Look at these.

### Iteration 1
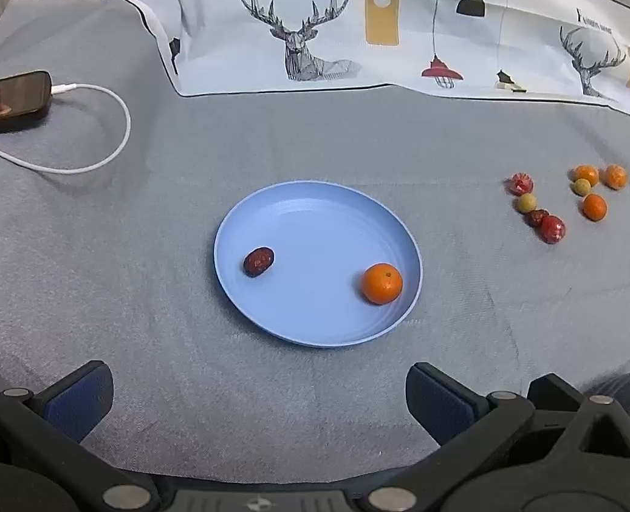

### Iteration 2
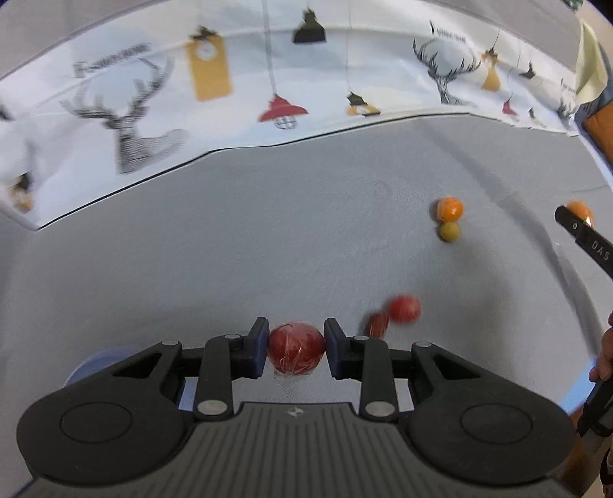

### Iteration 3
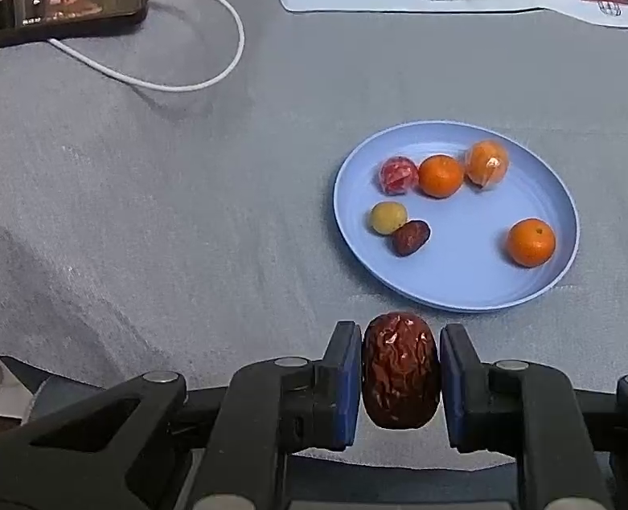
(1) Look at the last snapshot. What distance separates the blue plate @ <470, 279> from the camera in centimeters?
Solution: 43.6
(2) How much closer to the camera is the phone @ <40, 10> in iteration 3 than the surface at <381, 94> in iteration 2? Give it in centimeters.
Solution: 8.4
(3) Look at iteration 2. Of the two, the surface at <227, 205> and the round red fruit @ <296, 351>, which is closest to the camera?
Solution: round red fruit @ <296, 351>
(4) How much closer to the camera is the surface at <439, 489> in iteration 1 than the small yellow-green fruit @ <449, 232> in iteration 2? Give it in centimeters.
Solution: 25.8
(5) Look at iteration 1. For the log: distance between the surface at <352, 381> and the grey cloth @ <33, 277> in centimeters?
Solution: 26.2
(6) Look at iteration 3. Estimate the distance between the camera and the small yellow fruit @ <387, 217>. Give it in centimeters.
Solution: 44.9
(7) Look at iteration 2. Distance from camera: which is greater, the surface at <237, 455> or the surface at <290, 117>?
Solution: surface at <290, 117>
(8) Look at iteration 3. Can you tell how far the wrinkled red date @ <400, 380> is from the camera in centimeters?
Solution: 13.0
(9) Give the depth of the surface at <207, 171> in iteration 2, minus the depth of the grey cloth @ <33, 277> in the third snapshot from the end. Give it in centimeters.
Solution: 9.8
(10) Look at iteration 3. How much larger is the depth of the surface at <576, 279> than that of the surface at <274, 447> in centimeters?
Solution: 35.8
